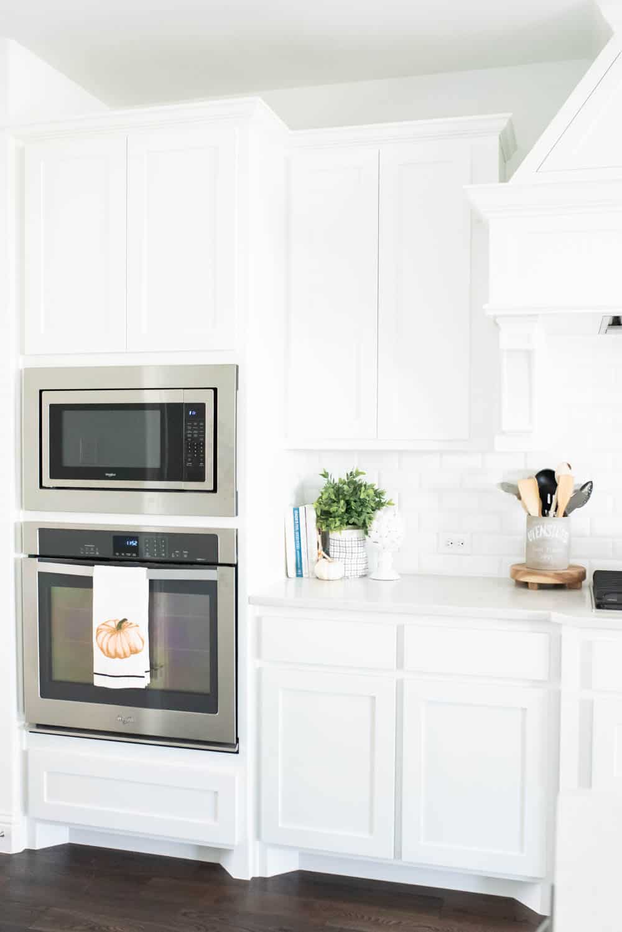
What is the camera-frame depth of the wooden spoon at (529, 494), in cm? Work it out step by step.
Opposite edges: (526, 478), (533, 517)
True span across the view: about 13.5 cm
Span in the image = sqrt((533 - 526)^2 + (517 - 478)^2) = 40 px
Focal length: about 880 px
Depth = focal length * true span / span in the image = 880 * 13.5 / 40 = 297.0 cm
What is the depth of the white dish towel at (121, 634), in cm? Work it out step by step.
Opposite edges: (121, 566), (121, 688)
True span across the view: about 39.3 cm
Span in the image = 688 - 566 = 122 px
Depth = focal length * true span / span in the image = 880 * 39.3 / 122 = 283.5 cm
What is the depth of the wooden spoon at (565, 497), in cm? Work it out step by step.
Opposite edges: (566, 473), (562, 517)
True span across the view: about 15.1 cm
Span in the image = sqrt((566 - 562)^2 + (517 - 473)^2) = 44 px
Depth = focal length * true span / span in the image = 880 * 15.1 / 44 = 302.0 cm
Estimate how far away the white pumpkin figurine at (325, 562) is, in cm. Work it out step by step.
Opposite edges: (319, 534), (319, 580)
True span across the view: about 16.0 cm
Span in the image = 580 - 534 = 46 px
Depth = focal length * true span / span in the image = 880 * 16.0 / 46 = 306.1 cm
